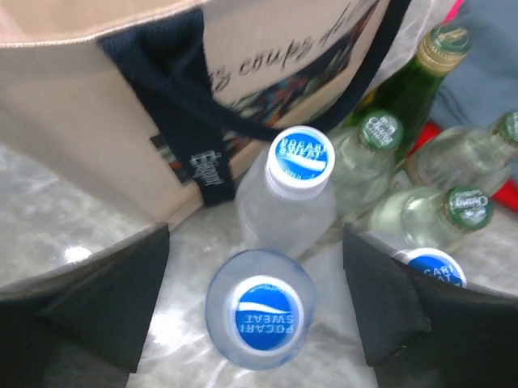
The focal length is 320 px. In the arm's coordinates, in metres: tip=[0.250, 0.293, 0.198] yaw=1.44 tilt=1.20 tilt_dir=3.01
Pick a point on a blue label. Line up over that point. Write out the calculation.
Blue label: pixel (301, 153)
Where the gripper would land: (260, 268)
Offset right in the picture ≈ 0.021 m
Offset up in the picture ≈ 0.032 m
Picture right, in the arm's axes = (cos(yaw), sin(yaw)) = (cos(1.44), sin(1.44)) = (0.130, 0.991)
Picture up, in the arm's axes = (-sin(yaw), cos(yaw)) = (-0.991, 0.130)
Move = offset right × picture right + offset up × picture up = 0.021 × (0.130, 0.991) + 0.032 × (-0.991, 0.130) = (-0.029, 0.025) m
Goal = tip + move = (0.250, 0.293) + (-0.029, 0.025) = (0.221, 0.318) m
Length of the move = √((-0.029)² + 0.025²) = 0.038 m
Lined up already (within 0.02 m)? 0.038 ≥ 0.02, so no
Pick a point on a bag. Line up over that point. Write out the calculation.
Bag: pixel (279, 80)
Where the gripper would land: (260, 268)
Offset right in the picture ≈ 0.014 m
Offset up in the picture ≈ 0.113 m
Picture right, in the arm's axes = (cos(yaw), sin(yaw)) = (cos(1.44), sin(1.44)) = (0.130, 0.991)
Picture up, in the arm's axes = (-sin(yaw), cos(yaw)) = (-0.991, 0.130)
Move = offset right × picture right + offset up × picture up = 0.014 × (0.130, 0.991) + 0.113 × (-0.991, 0.130) = (-0.110, 0.029) m
Goal = tip + move = (0.250, 0.293) + (-0.110, 0.029) = (0.140, 0.322) m
Length of the move = √((-0.110)² + 0.029²) = 0.114 m
Lined up already (within 0.02 m)? 0.114 ≥ 0.02, so no
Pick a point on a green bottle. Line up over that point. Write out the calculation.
Green bottle: pixel (407, 94)
Where the gripper would land: (260, 268)
Offset right in the picture ≈ 0.108 m
Offset up in the picture ≈ 0.112 m
Picture right, in the arm's axes = (cos(yaw), sin(yaw)) = (cos(1.44), sin(1.44)) = (0.130, 0.991)
Picture up, in the arm's axes = (-sin(yaw), cos(yaw)) = (-0.991, 0.130)
Move = offset right × picture right + offset up × picture up = 0.108 × (0.130, 0.991) + 0.112 × (-0.991, 0.130) = (-0.097, 0.122) m
Goal = tip + move = (0.250, 0.293) + (-0.097, 0.122) = (0.153, 0.415) m
Length of the move = √((-0.097)² + 0.122²) = 0.156 m
Lined up already (within 0.02 m)? 0.156 ≥ 0.02, so no
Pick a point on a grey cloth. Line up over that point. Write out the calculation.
Grey cloth: pixel (479, 92)
Where the gripper would land: (260, 268)
Offset right in the picture ≈ 0.242 m
Offset up in the picture ≈ 0.187 m
Picture right, in the arm's axes = (cos(yaw), sin(yaw)) = (cos(1.44), sin(1.44)) = (0.130, 0.991)
Picture up, in the arm's axes = (-sin(yaw), cos(yaw)) = (-0.991, 0.130)
Move = offset right × picture right + offset up × picture up = 0.242 × (0.130, 0.991) + 0.187 × (-0.991, 0.130) = (-0.154, 0.264) m
Goal = tip + move = (0.250, 0.293) + (-0.154, 0.264) = (0.096, 0.557) m
Length of the move = √((-0.154)² + 0.264²) = 0.306 m
Lined up already (within 0.02 m)? 0.306 ≥ 0.02, so no
